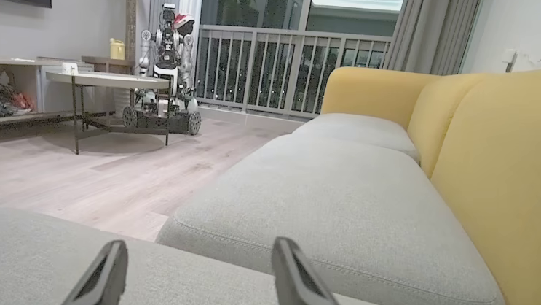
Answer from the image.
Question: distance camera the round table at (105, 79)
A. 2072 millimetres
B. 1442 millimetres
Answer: A. 2072 millimetres

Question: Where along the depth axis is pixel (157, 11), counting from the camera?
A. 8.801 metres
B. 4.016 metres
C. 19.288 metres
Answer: B. 4.016 metres

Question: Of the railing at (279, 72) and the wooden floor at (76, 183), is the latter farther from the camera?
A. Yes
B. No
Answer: B. No

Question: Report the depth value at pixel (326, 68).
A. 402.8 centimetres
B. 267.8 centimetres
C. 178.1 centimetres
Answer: A. 402.8 centimetres

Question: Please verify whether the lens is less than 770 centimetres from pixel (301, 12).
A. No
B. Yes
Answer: B. Yes

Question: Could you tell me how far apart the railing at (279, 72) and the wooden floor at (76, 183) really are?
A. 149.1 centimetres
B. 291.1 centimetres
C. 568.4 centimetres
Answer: B. 291.1 centimetres

